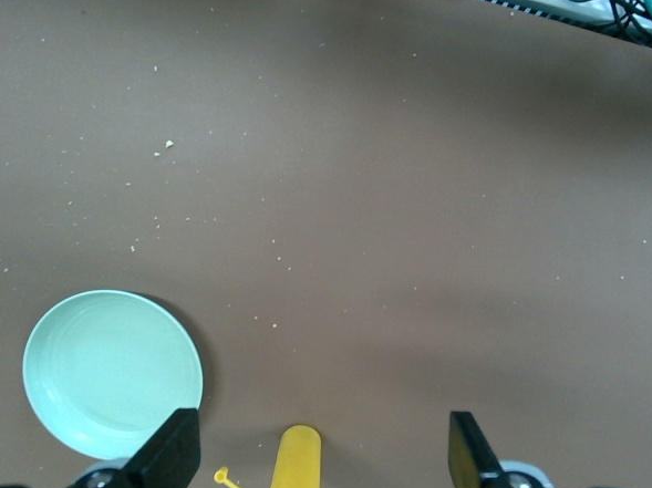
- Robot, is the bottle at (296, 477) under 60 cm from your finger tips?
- yes
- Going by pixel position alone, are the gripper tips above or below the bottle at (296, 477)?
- above
